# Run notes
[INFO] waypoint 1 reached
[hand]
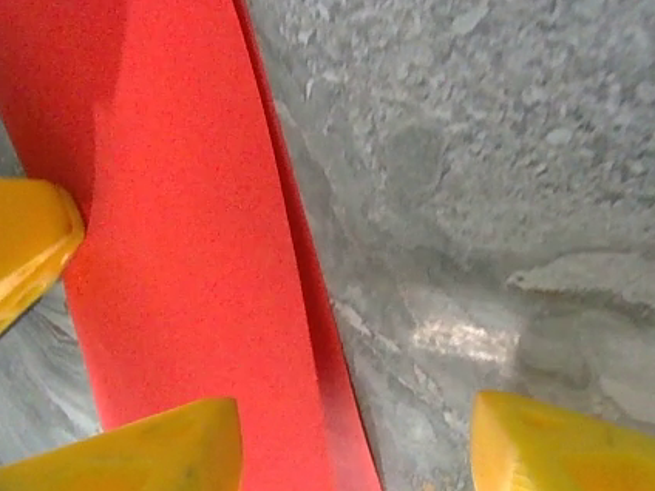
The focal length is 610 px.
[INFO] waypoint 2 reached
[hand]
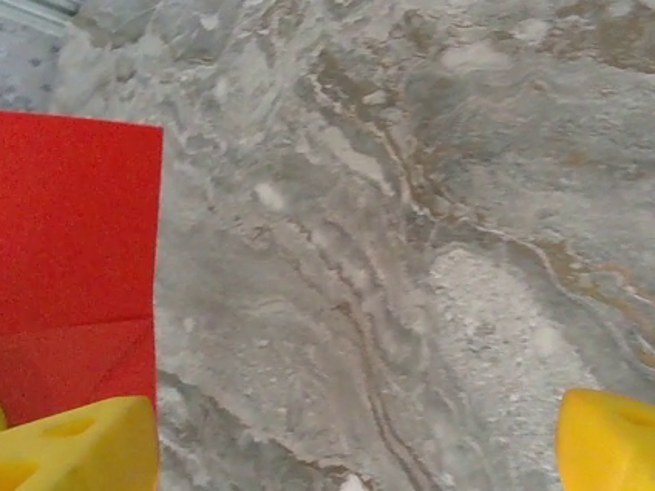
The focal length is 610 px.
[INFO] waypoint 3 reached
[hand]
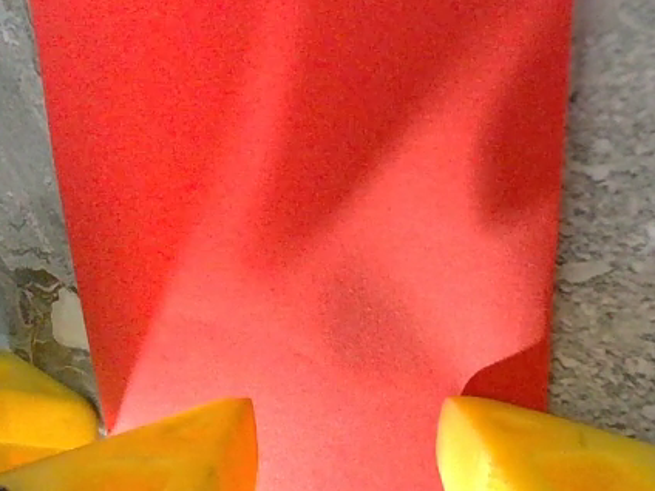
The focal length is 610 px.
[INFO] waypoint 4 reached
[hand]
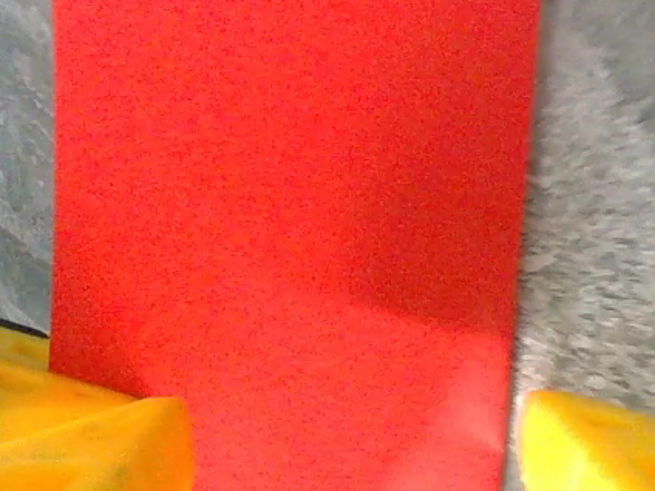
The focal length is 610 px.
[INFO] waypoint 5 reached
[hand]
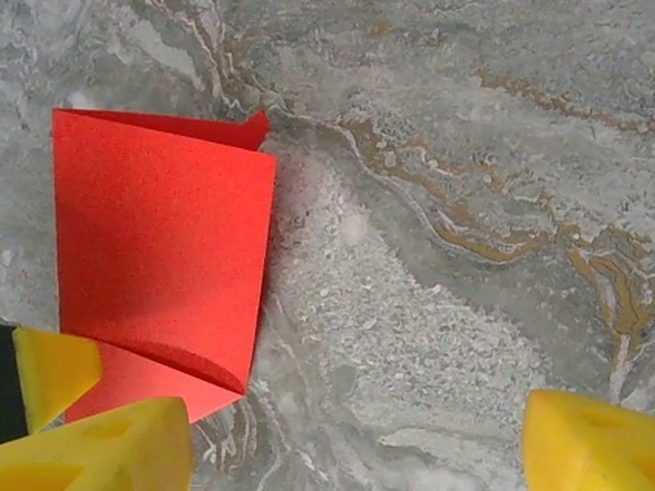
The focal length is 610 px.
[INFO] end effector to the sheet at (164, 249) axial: 12.7 cm.
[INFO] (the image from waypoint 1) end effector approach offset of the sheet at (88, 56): 6.9 cm.
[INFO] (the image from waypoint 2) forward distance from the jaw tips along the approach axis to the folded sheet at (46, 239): 14.4 cm.
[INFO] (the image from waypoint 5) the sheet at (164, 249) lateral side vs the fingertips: Left.
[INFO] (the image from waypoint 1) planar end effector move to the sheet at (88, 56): Left by 6.1 cm / up by 4.2 cm.
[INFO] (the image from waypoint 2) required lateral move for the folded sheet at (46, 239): Left.
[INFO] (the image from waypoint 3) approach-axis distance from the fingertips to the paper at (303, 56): 1.5 cm.
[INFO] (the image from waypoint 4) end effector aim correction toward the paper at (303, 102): Left by 1.0 cm / up by 4.0 cm.
